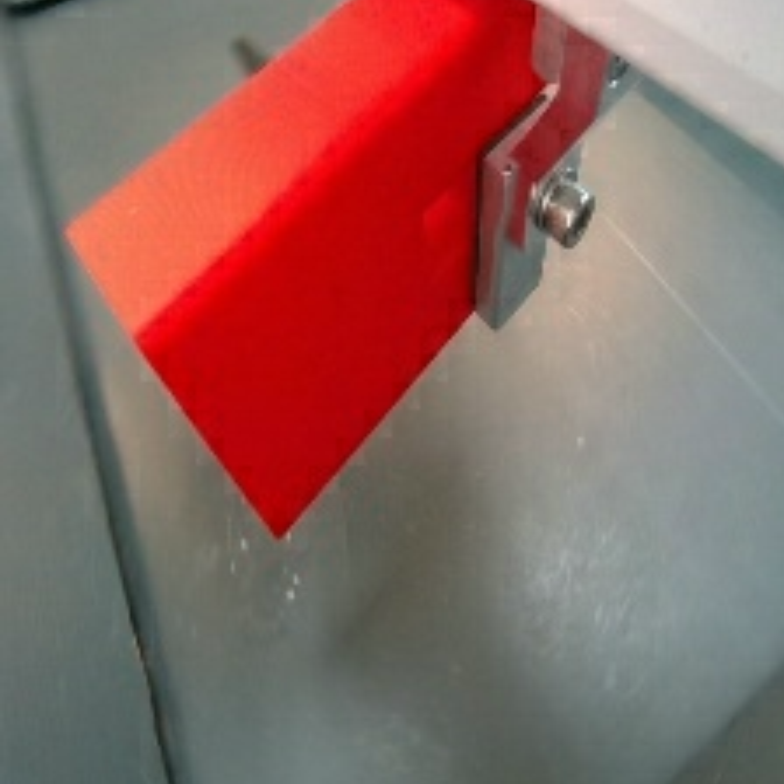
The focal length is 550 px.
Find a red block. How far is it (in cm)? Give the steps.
Position in the image: (302, 253)
Opposite edges: (168, 385), (537, 84)
Span in the image = sqrt((537 - 168)^2 + (385 - 84)^2) = 476 px
Actual span: about 8.7 cm
Depth = focal length * actual span / span in the image = 550 * 8.7 / 476 = 10.1 cm
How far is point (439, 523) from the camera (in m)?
0.215
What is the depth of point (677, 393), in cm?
23.6
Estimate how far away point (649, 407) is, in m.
0.234
